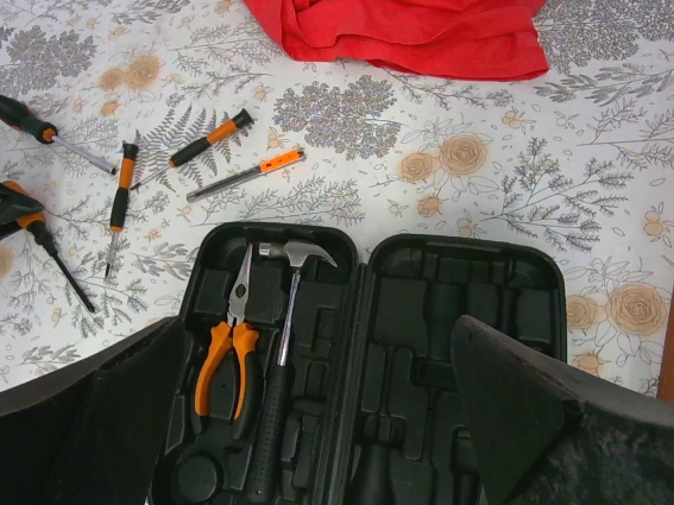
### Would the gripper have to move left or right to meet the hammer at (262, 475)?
Left.

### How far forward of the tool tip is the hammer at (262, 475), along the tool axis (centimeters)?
About 2.6 centimeters.

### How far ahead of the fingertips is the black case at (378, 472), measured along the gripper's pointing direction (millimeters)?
About 24 millimeters.

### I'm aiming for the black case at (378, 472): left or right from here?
Right.

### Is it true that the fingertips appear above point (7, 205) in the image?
No.

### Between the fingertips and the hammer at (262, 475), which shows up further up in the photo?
The fingertips.

